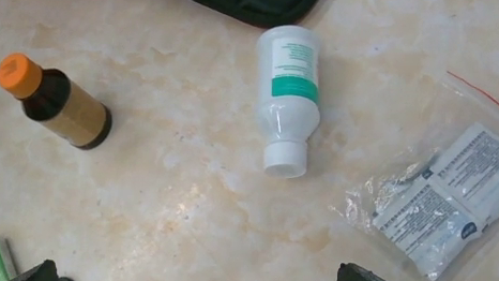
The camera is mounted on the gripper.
Q1. Edge to edge, how wide is the white bottle at column 289, row 43? Reply in plain English.
A1. Around 1.5 inches across.

Q2. How long do you think the white bottle at column 289, row 43 is? Reply in plain English.
A2. Somewhere around 4.1 inches.

Q3. Would you mind estimating how wide the orange-capped bottle at column 62, row 107 is? Reply in plain English.
A3. 1.6 inches

Q4. Work out how far the white bottle at column 289, row 43 is from the camera's viewpoint. Reply in plain English.
A4. The depth is 12.4 inches.

